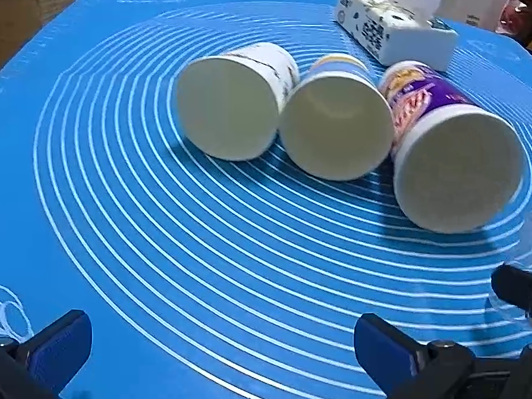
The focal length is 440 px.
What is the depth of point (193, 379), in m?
0.179
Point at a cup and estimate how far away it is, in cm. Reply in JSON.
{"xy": [229, 97], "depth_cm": 25.9}
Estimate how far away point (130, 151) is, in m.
0.288
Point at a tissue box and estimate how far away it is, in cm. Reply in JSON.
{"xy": [371, 14], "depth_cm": 42.0}
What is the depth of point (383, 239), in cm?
24.4
